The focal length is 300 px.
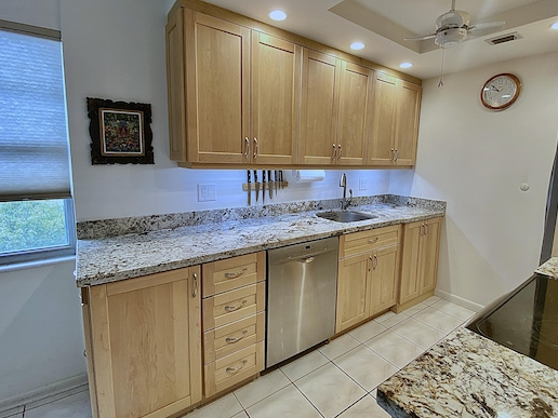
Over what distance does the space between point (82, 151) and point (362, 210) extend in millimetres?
2363

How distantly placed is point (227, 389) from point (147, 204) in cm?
129

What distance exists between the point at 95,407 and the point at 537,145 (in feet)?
11.2

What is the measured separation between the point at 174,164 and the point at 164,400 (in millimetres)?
1393

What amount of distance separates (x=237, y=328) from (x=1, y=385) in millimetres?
1354

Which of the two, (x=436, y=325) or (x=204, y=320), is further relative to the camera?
(x=436, y=325)

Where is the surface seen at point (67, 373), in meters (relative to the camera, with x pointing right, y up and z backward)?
(-1.31, -1.02, -2.01)

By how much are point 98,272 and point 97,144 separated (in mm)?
863

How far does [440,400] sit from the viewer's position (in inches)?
23.3

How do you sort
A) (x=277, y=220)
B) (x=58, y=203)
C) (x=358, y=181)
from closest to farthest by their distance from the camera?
1. (x=58, y=203)
2. (x=277, y=220)
3. (x=358, y=181)

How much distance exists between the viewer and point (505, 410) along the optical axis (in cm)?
56

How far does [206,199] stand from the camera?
7.38ft

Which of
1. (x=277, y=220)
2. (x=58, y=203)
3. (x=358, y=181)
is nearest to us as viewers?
(x=58, y=203)

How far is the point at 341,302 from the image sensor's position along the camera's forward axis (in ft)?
7.67

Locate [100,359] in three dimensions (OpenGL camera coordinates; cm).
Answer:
(-81, -68, -146)

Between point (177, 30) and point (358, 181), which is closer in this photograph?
point (177, 30)

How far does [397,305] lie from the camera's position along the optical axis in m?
2.78

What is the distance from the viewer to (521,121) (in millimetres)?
2328

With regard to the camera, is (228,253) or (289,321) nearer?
(228,253)

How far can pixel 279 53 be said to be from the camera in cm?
203

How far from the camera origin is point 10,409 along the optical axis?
1861 mm

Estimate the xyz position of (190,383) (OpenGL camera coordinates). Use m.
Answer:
(-0.48, -0.96, -1.73)

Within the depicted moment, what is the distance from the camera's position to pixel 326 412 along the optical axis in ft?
5.79
